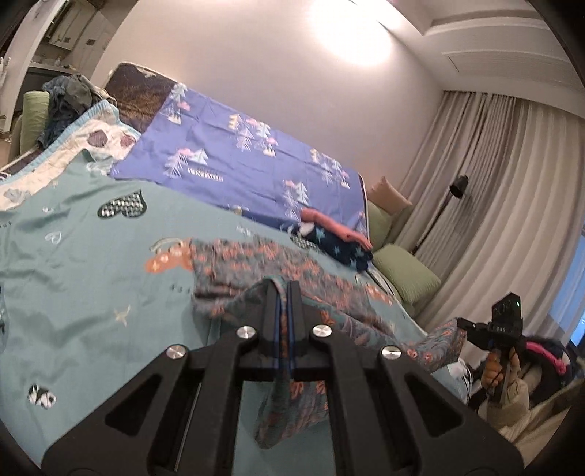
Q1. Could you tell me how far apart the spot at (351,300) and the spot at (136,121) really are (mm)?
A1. 1269

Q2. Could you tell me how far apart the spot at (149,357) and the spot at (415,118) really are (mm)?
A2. 2322

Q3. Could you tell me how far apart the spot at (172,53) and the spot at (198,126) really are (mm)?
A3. 650

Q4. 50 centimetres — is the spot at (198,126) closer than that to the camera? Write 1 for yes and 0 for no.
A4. 0

